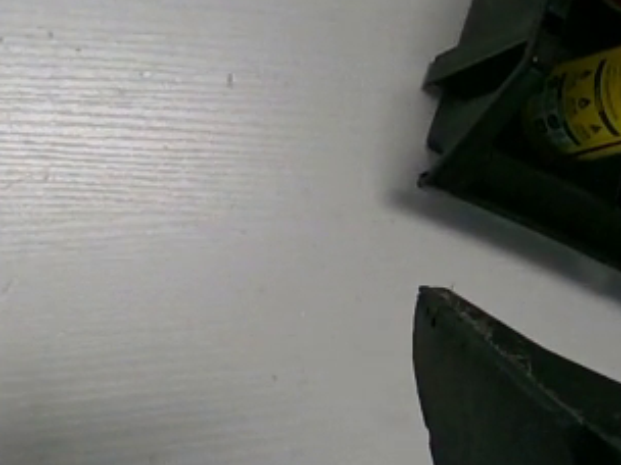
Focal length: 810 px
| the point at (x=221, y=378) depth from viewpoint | 312 millimetres |
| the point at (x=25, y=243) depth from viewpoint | 286 millimetres |
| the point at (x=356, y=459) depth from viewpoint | 332 millimetres |
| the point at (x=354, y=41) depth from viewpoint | 343 millimetres |
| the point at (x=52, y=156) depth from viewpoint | 291 millimetres |
